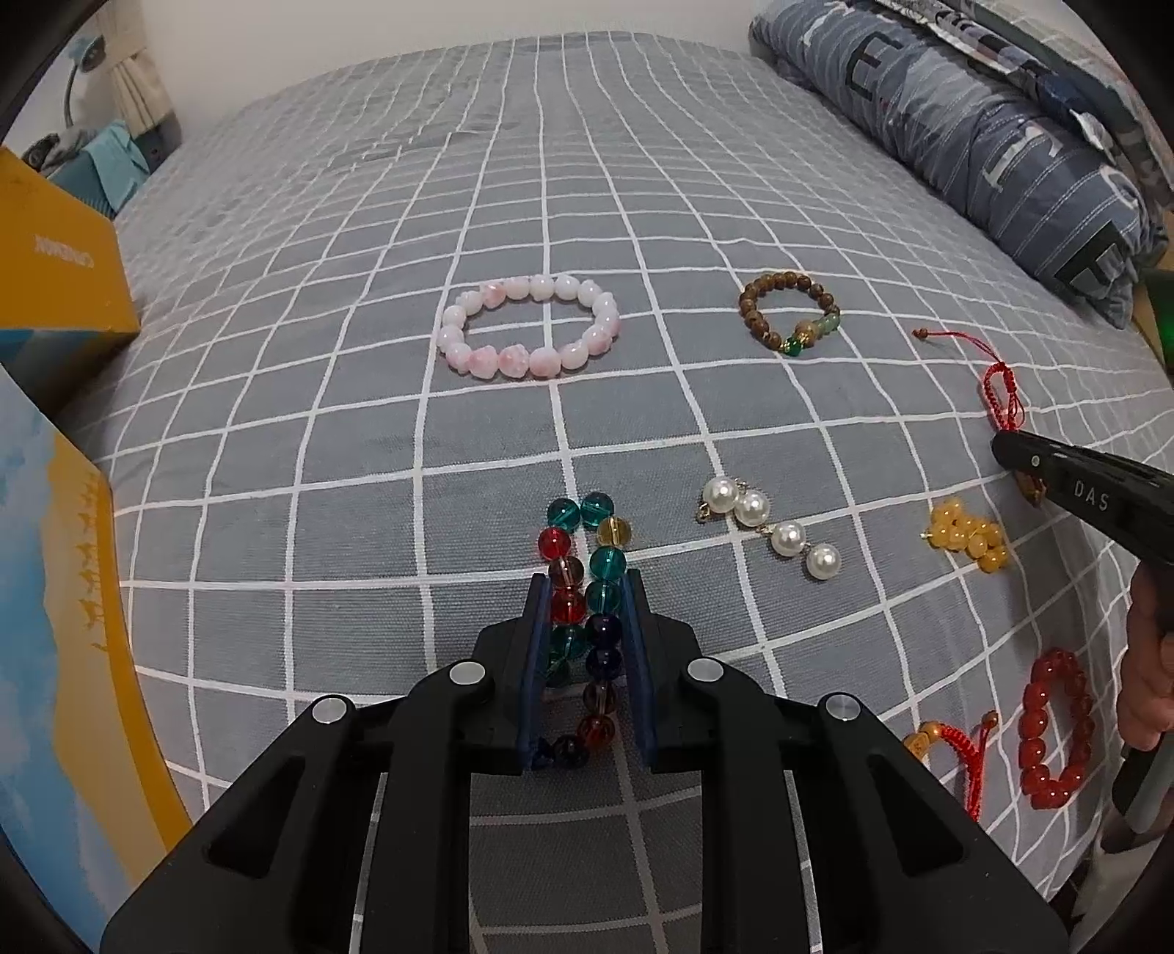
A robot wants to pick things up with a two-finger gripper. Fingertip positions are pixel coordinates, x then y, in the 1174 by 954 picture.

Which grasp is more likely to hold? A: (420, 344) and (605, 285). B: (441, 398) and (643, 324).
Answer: A

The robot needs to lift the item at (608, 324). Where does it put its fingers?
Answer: [[426, 339], [632, 318]]

